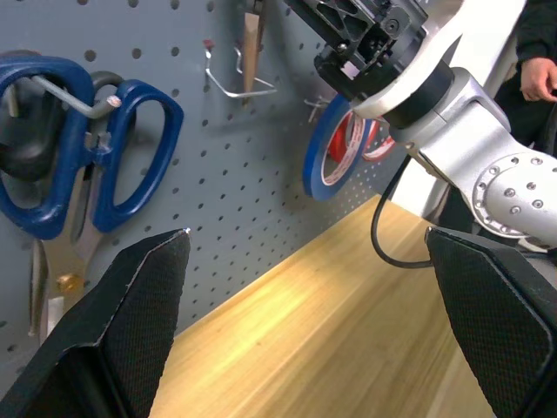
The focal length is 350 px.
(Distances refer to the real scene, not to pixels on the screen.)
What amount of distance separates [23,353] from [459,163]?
30.9 centimetres

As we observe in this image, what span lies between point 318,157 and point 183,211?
0.130m

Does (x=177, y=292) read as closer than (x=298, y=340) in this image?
Yes

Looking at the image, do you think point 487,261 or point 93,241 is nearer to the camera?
point 487,261

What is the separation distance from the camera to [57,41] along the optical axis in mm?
147

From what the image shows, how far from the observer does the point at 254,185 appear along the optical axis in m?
0.328

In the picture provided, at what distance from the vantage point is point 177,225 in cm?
27.5

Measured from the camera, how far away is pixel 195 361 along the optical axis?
1.103ft

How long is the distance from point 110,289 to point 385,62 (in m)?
0.169

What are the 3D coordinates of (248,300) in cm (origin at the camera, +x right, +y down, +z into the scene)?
(-3.3, 10.7, 40.7)

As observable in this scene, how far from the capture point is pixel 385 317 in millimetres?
425

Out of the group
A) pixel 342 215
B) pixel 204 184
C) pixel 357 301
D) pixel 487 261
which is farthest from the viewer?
pixel 342 215

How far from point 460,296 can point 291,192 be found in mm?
310

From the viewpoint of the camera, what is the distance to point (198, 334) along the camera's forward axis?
360 millimetres

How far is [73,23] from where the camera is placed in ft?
0.487

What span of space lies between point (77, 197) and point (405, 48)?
0.173 metres

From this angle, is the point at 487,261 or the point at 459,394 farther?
the point at 459,394

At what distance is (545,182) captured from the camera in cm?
19.1

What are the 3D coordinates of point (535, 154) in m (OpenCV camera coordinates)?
(0.149, -0.032, 0.193)

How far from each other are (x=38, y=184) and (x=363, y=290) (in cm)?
39.1

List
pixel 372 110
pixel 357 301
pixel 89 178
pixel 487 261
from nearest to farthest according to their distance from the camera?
pixel 487 261 → pixel 89 178 → pixel 372 110 → pixel 357 301

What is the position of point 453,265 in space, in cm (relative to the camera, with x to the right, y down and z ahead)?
(4.6, 1.4, 8.9)

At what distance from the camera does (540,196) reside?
0.191 metres
